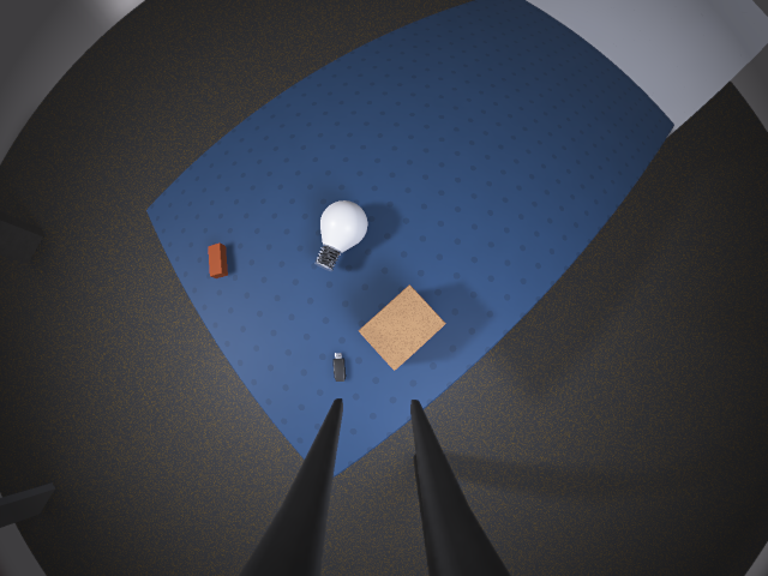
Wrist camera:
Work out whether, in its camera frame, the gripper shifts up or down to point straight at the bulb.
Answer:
Up
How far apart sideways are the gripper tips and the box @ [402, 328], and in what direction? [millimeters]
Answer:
Right by 25 millimetres
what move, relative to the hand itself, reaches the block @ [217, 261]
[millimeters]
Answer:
Left by 226 millimetres / up by 0 millimetres / forward by 292 millimetres
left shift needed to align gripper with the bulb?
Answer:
Yes
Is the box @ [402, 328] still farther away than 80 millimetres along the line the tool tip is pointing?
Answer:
Yes
